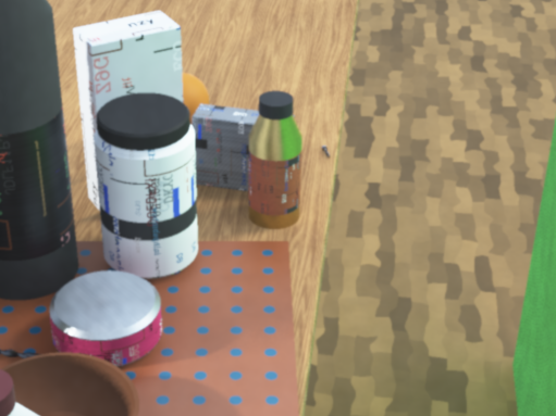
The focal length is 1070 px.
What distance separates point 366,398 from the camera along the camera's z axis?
6.995ft

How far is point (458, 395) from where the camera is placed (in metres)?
2.143

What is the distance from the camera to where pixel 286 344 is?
2.738ft

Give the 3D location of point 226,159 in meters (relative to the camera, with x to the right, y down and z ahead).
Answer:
(-0.048, -0.046, 1.013)

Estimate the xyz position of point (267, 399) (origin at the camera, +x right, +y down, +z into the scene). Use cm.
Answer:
(-0.8, 13.9, 78.3)

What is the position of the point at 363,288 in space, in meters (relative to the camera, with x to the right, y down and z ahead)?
(0.193, 0.181, 2.433)

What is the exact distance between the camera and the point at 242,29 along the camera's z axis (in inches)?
53.18

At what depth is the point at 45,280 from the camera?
872mm

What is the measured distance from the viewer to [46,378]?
767 mm

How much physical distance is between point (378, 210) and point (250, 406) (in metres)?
1.955

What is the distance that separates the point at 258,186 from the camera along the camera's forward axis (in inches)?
37.59

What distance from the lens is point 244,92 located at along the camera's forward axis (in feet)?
3.948

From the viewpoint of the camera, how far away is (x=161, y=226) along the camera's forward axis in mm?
870

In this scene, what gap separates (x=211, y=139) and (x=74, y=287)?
234 mm
